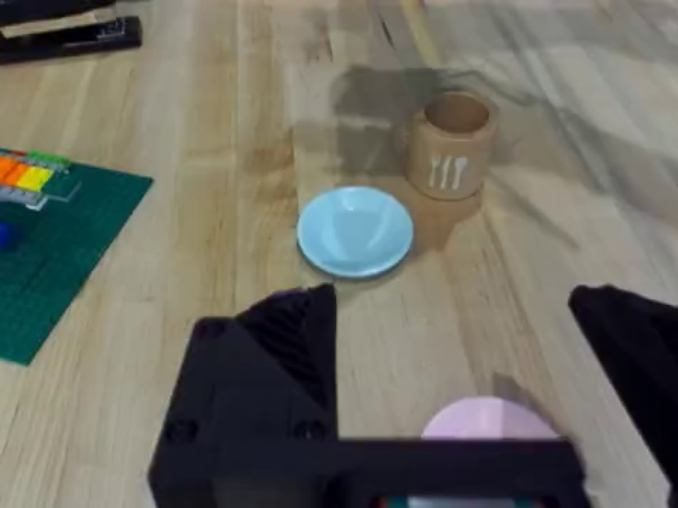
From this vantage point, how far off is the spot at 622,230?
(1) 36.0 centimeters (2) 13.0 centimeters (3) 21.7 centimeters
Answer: (1) 36.0 centimeters
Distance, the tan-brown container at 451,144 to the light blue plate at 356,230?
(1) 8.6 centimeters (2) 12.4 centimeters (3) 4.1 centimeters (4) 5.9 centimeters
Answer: (1) 8.6 centimeters
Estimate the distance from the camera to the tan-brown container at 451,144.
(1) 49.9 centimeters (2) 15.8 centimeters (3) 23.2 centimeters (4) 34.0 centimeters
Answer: (4) 34.0 centimeters
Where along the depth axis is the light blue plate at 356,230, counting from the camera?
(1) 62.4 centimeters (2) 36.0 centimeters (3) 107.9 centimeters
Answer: (2) 36.0 centimeters
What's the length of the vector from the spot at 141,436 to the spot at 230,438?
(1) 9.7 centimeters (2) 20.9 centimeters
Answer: (2) 20.9 centimeters
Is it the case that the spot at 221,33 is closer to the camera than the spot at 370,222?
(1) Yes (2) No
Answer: (2) No
